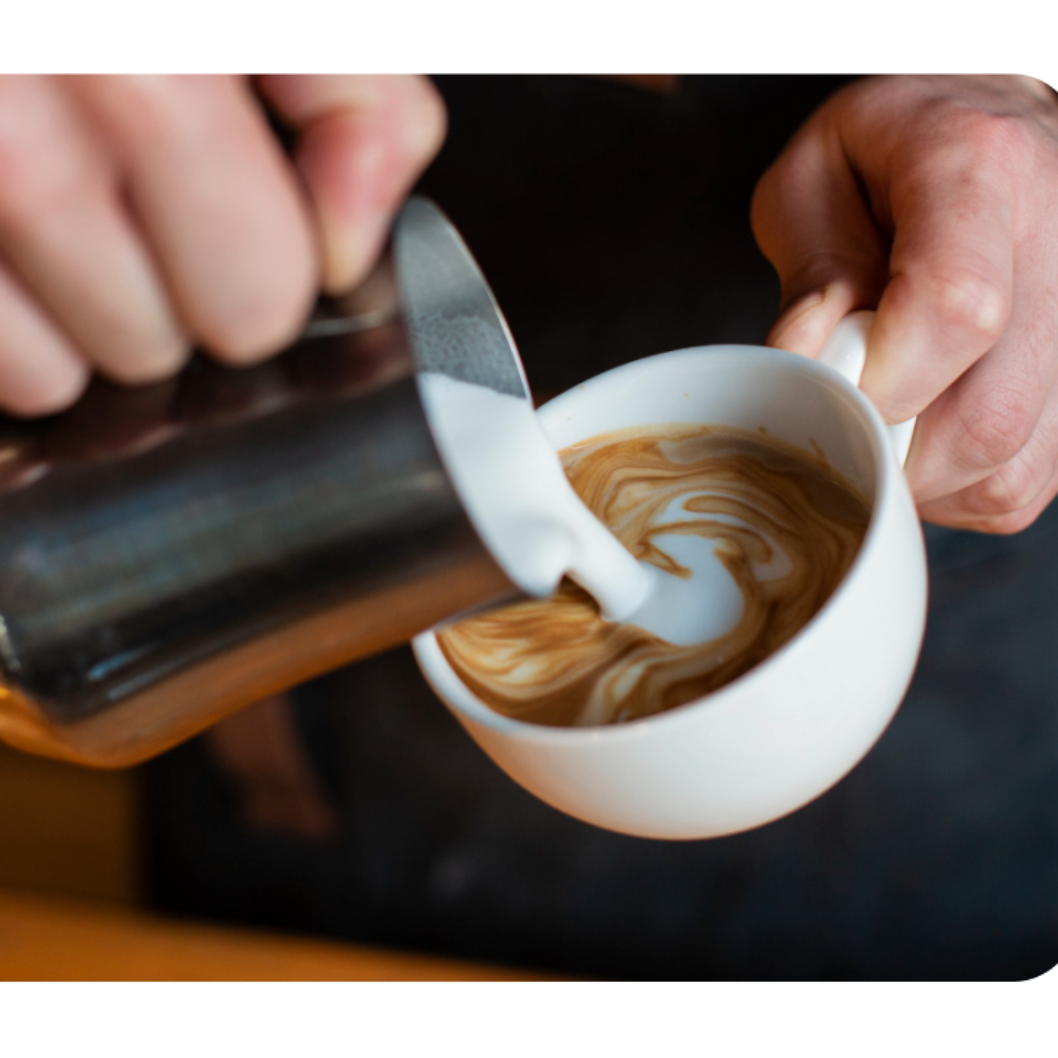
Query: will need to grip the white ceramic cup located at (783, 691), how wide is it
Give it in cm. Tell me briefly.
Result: About 10 cm, judging by the image.
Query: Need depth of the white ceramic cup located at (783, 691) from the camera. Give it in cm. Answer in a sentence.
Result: The camera is 21 cm from the white ceramic cup located at (783, 691).
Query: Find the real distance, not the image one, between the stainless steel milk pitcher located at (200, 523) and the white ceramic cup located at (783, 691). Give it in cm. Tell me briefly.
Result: roughly 10 cm
